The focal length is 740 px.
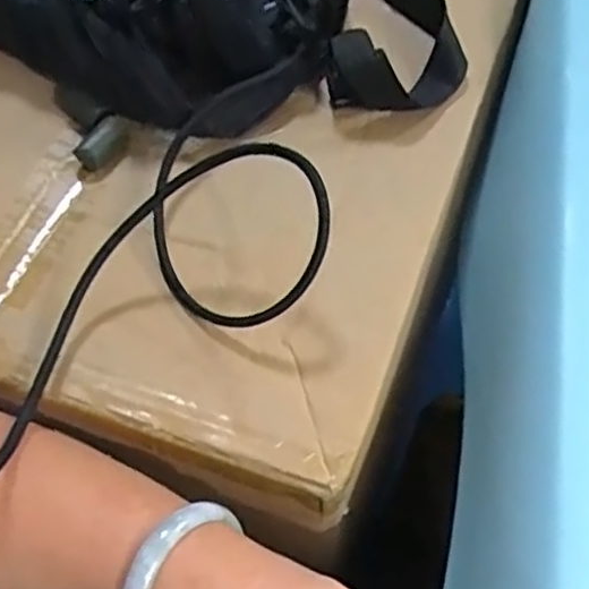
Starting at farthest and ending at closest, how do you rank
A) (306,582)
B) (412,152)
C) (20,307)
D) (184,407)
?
(412,152) > (20,307) > (184,407) > (306,582)

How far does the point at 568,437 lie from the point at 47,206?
0.303 metres

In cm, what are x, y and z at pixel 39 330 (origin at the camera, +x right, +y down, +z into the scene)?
(-13.0, 1.9, 37.6)

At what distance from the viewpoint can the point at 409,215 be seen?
39.6cm

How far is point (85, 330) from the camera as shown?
371mm

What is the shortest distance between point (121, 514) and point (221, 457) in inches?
2.30

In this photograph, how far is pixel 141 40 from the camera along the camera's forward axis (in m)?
0.448

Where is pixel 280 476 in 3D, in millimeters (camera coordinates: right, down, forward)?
(-7, 83, 331)

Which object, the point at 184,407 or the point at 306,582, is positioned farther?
the point at 184,407

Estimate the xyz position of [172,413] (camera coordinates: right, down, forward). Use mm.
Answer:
(-58, 57, 345)

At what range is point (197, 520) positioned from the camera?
292 mm

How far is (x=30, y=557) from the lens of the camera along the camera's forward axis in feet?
0.941

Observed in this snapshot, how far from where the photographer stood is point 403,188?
40.7 cm

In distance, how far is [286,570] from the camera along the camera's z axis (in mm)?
276

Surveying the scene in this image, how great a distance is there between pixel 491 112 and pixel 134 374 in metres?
0.268

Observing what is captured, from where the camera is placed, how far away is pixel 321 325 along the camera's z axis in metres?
0.379

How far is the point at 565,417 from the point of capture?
0.314 metres

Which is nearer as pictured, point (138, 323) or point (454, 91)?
point (138, 323)

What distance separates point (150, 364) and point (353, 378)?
0.324 ft

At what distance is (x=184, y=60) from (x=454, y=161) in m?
0.173

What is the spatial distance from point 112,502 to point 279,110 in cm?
25.5

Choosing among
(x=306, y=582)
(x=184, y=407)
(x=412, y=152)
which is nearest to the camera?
(x=306, y=582)

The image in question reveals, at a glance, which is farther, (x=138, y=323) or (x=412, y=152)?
(x=412, y=152)
